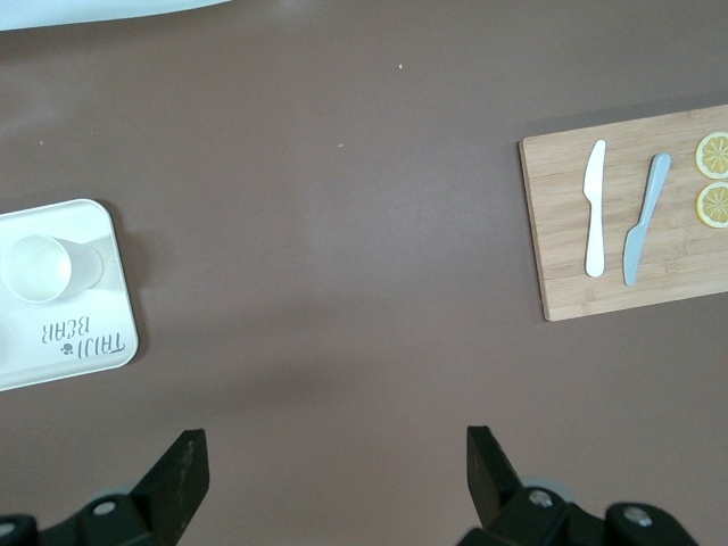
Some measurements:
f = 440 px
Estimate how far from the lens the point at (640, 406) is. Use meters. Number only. 0.588
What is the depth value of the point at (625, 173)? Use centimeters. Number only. 56.2
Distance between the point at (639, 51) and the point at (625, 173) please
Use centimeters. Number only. 16.1
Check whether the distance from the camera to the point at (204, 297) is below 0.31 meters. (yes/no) no
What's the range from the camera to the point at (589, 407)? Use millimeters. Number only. 587
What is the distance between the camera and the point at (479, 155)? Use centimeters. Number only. 56.9
